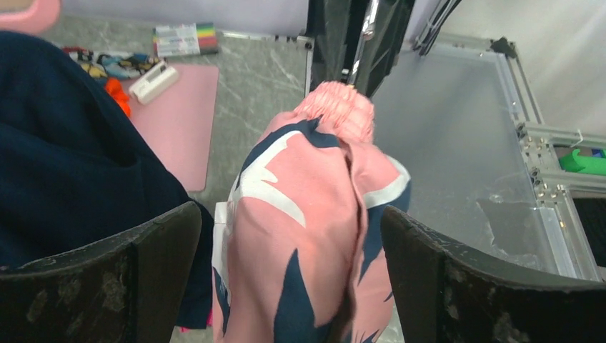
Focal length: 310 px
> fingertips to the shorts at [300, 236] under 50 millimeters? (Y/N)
Y
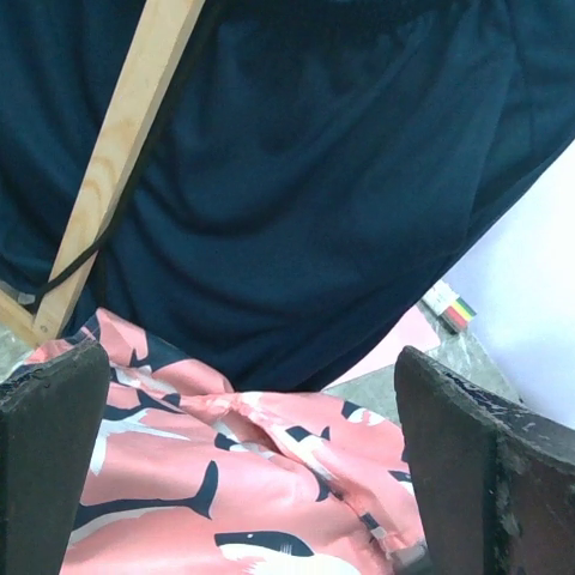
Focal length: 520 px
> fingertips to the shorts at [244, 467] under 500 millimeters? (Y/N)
Y
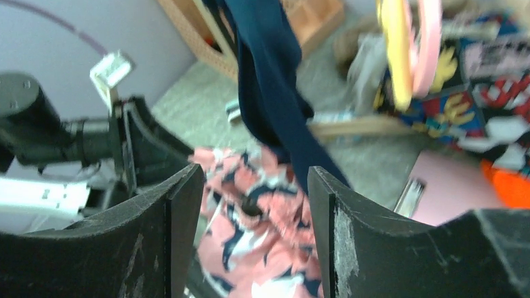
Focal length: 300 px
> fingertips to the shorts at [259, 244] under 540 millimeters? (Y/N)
Y
